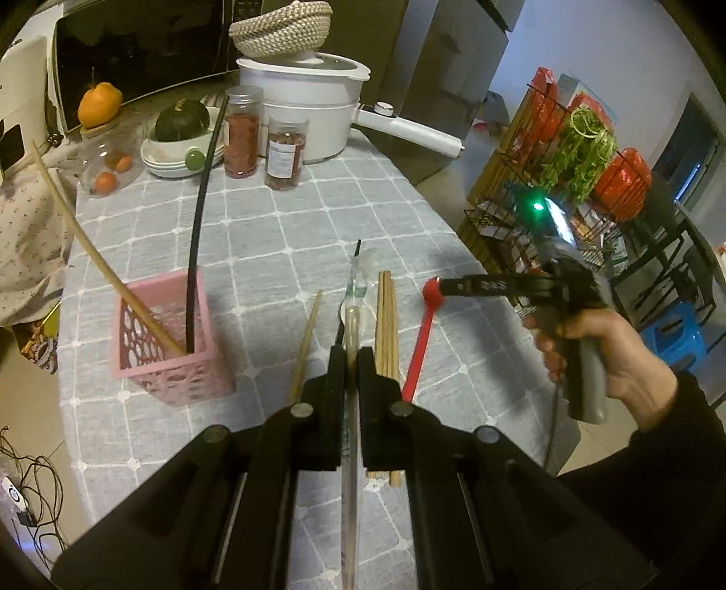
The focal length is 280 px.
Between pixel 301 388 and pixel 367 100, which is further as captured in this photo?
pixel 367 100

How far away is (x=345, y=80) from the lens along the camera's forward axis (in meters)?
0.34

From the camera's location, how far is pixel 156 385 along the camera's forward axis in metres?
0.16

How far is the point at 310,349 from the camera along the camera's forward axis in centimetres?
27.0

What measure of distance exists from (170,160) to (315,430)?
0.44 metres

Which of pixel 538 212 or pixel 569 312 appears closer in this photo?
pixel 569 312

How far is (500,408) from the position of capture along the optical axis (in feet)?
0.86

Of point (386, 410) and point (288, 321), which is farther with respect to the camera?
point (288, 321)

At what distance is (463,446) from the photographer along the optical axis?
63mm

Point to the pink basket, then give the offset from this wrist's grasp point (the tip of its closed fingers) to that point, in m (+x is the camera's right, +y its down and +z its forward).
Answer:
[172,363], offset (-0.108, 0.012, 0.009)

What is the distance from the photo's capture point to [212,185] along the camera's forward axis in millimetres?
380

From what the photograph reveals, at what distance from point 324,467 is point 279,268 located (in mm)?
274

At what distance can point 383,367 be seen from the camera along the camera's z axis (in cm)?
27.0

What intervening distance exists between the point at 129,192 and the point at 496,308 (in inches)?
23.56

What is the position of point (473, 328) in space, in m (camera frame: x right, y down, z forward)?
(0.153, 0.053, 0.324)

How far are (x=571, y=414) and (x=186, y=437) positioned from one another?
0.34 m

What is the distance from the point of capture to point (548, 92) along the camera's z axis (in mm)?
338

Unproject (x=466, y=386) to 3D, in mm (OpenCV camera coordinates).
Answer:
(127, 111, 275)

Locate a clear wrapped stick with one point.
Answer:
(351, 326)
